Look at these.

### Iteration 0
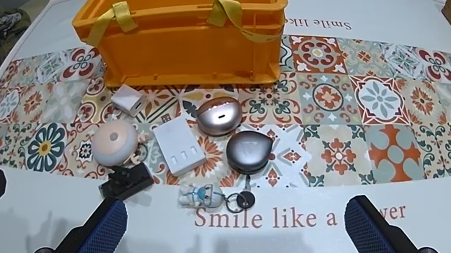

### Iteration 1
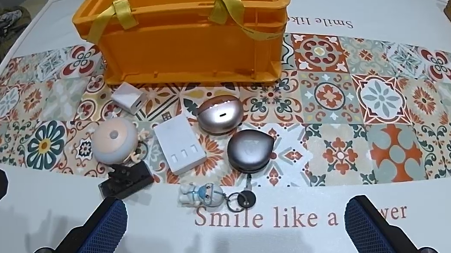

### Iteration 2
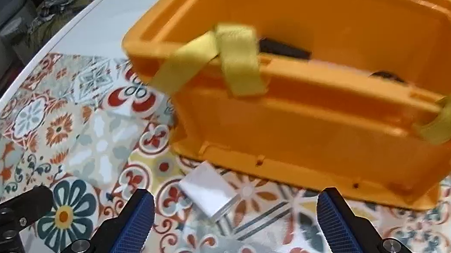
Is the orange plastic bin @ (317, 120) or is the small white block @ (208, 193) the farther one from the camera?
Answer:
the small white block
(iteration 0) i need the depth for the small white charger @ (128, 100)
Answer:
38cm
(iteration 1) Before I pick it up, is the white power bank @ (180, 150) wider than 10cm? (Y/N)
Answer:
N
